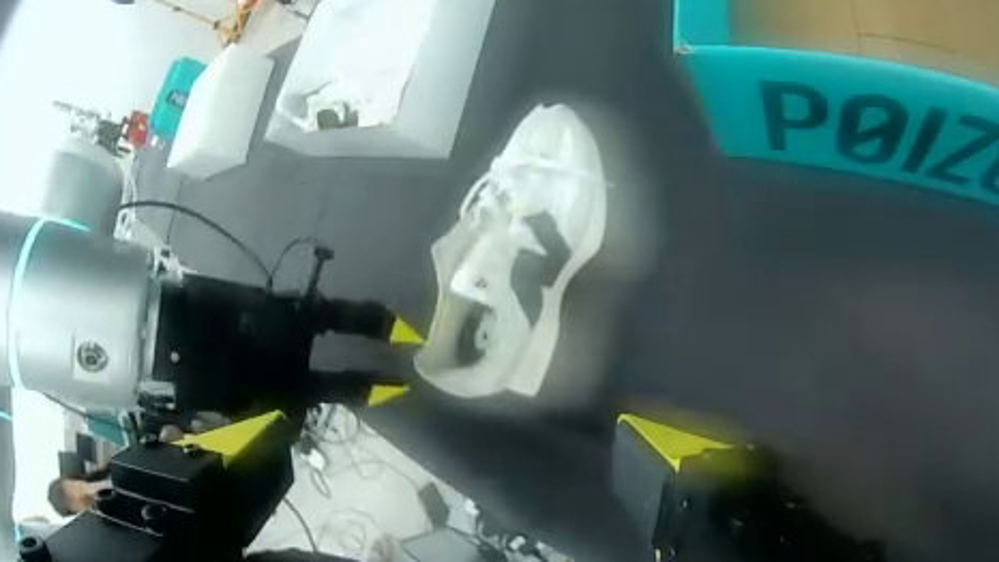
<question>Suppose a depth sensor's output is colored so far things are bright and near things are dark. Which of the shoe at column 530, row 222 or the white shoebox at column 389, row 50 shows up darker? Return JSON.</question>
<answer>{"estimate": "the shoe"}</answer>
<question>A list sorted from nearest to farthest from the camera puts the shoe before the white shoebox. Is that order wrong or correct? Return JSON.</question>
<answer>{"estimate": "correct"}</answer>
